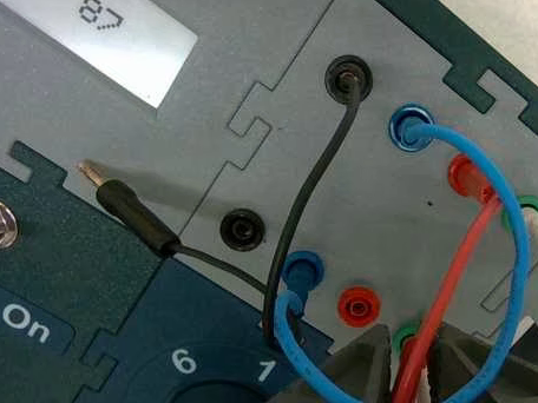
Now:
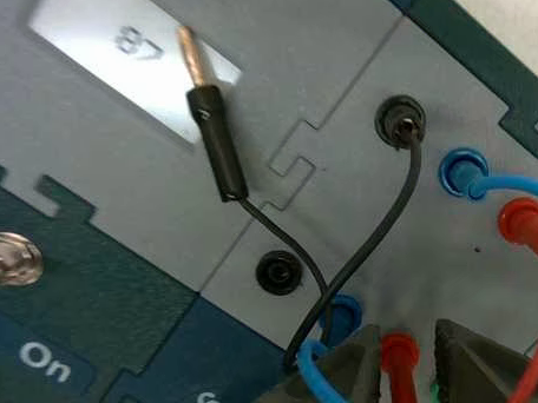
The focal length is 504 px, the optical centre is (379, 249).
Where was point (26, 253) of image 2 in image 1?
[2, 218]
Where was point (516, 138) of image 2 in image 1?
[460, 94]
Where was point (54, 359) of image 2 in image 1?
[34, 321]
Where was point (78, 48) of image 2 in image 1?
[43, 19]
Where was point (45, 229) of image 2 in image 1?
[19, 193]
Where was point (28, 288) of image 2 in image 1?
[6, 250]
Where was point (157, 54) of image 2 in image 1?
[118, 22]
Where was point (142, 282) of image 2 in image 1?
[113, 242]
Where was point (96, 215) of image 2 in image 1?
[67, 178]
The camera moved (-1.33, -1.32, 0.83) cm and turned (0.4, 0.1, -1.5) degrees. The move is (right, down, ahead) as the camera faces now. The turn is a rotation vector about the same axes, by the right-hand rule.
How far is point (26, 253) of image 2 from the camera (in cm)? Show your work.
Same point in image 1: (2, 218)
Lens distortion: small
Corrected for the turn = (2, 218) rotated by (-0.4, -0.1, 1.5) degrees = (2, 212)
Shift in y = 212 - 253 = -41 px
Pixels from centre = 212 - 249 = -37 px
Depth = (focal length × move down - pixels from centre × move ahead) / shift = (504 × (-1.32) - (-37) × 0.83) / (-41) = (-665.28 - (-30.71)) / (-41) = -634.57 / (-41) = 15.5 cm
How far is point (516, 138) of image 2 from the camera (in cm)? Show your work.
Same point in image 1: (460, 94)
Lens distortion: small
Corrected for the turn = (460, 94) rotated by (-0.4, -0.1, 1.5) degrees = (463, 100)
Shift in x = 463 - 516 = -53 px
Pixels from centre = 463 - 379 = 84 px
Depth = (focal length × move right - pixels from centre × move ahead) / shift = (504 × (-1.33) - 84 × 0.83) / (-53) = (-670.32 - 69.72) / (-53) = -740.04 / (-53) = 14.0 cm
